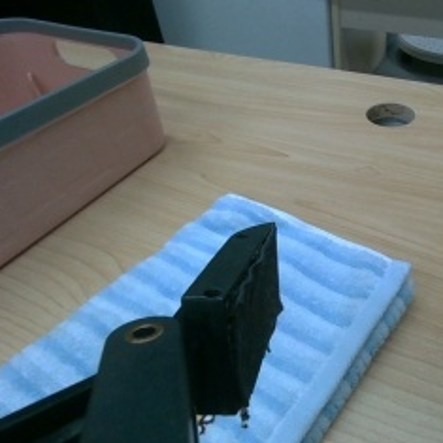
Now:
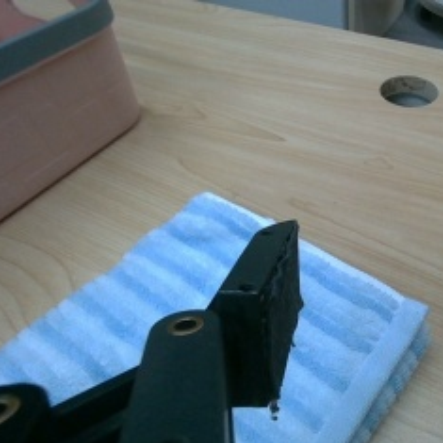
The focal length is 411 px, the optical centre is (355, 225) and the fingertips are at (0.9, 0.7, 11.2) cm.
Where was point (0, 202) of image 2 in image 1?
[58, 211]
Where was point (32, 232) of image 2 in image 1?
[85, 233]
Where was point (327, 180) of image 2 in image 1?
[325, 184]
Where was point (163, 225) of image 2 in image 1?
[195, 219]
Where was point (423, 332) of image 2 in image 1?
[408, 284]
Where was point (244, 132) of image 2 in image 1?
[254, 151]
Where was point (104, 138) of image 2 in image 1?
[138, 159]
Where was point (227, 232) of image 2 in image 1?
[248, 221]
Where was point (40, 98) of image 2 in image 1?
[93, 126]
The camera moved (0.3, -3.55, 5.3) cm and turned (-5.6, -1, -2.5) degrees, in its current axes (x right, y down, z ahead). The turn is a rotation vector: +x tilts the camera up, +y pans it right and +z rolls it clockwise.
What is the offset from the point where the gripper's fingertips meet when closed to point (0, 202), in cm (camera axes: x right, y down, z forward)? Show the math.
Same point in image 1: (58, 211)
Lens distortion: small
With the camera's turn undone = (58, 211) rotated by (5.6, 1, 2.5) degrees = (68, 158)
Parallax in x = 68 - 0 = 68 px
Pixels from centre = 68 - 355 = -287 px
Depth = (focal length * move right - pixels from centre * move ahead) / parallax = (411 * 0.3 - (-287) * 5.3) / 68 = (123.3 - (-1521.1)) / 68 = 1644.4 / 68 = 24.2 cm
Right of the camera: about -21.1 cm
Down from the camera: about -1.4 cm
From the fingertips = (right, down, depth) - fingertips = (-21.1, -1.4, 24.2) - (0.9, 0.7, 11.2) = (-22.0, -2.1, 13.0) cm
If I closed now, would that point be between the fingertips? no
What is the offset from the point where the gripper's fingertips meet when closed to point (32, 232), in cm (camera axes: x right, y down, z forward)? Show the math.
Same point in image 1: (85, 233)
Lens distortion: small
With the camera's turn undone = (85, 233) rotated by (5.6, 1, 2.5) degrees = (95, 181)
Parallax in x = 95 - 32 = 63 px
Pixels from centre = 95 - 355 = -260 px
Depth = (focal length * move right - pixels from centre * move ahead) / parallax = (411 * 0.3 - (-260) * 5.3) / 63 = (123.3 - (-1378)) / 63 = 1501.3 / 63 = 23.8 cm
Right of the camera: about -18.9 cm
Down from the camera: about 0.4 cm
From the fingertips = (right, down, depth) - fingertips = (-18.9, 0.4, 23.8) - (0.9, 0.7, 11.2) = (-19.8, -0.3, 12.6) cm
If I closed now, would that point be between the fingertips? no
